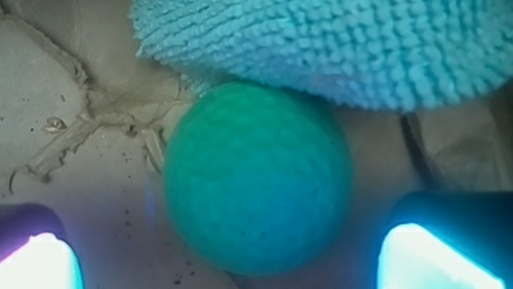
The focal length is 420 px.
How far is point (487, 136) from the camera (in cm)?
10.7
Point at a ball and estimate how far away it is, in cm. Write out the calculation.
Location: (257, 162)
Edges: (165, 162), (349, 199)
Apparent size = √((349 - 165)² + (199 - 162)²) = 188 px
Real size ≈ 3.6 cm
Distance = focal length · real size / apparent size = 420 · 3.6 / 188 = 8.0 cm
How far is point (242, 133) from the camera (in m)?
0.075
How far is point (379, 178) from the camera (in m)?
0.111
